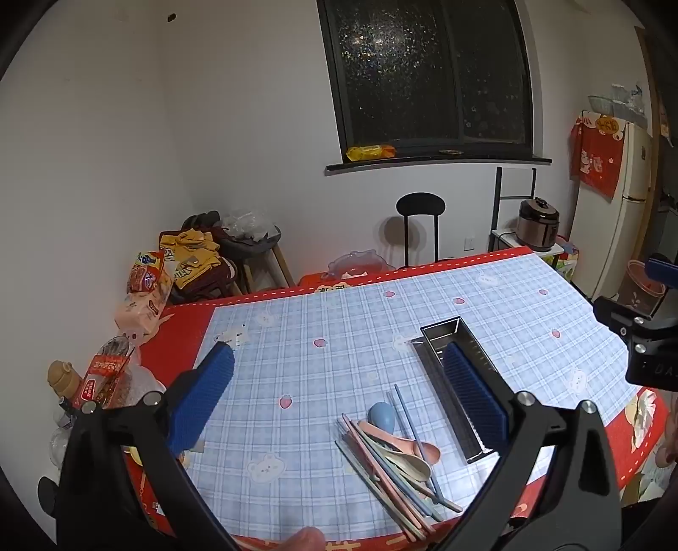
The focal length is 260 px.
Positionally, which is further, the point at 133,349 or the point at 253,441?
the point at 133,349

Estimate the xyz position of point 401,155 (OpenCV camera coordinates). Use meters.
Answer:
(0.335, -0.624, 1.268)

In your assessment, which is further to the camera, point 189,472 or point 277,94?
point 277,94

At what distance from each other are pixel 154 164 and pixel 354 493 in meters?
1.35

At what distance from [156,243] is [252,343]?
0.71 meters

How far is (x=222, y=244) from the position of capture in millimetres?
1064

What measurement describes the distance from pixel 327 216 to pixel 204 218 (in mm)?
651

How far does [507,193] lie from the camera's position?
1.39 metres

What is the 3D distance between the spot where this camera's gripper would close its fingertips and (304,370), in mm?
412

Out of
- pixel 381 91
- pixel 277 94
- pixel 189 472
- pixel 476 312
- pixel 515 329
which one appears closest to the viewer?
pixel 189 472

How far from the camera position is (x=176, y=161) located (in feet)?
3.63

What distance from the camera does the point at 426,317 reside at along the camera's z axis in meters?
0.58

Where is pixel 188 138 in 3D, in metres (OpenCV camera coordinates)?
(-0.791, -0.706, 1.077)

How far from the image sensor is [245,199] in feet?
4.25

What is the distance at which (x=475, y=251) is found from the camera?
1613mm

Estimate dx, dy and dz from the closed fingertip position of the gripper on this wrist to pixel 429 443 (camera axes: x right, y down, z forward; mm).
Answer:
(140, 228, 190)

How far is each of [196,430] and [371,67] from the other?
5.071 feet

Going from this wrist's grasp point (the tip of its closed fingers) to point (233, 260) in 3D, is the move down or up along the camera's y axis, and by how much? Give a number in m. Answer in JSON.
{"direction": "up", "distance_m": 0.088}

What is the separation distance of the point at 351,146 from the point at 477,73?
0.99m

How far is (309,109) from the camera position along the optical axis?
3.613ft

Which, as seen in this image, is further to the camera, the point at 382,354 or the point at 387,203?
the point at 387,203

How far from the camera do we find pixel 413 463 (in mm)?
300

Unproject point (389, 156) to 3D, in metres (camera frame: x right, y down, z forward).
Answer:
(0.259, -0.594, 1.231)

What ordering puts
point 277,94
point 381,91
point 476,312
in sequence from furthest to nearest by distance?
1. point 381,91
2. point 277,94
3. point 476,312

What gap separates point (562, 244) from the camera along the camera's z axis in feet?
4.73

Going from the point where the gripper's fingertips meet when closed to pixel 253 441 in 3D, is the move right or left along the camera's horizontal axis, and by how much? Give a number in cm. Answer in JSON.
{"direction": "left", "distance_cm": 15.0}

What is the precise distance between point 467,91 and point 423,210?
34.42 inches
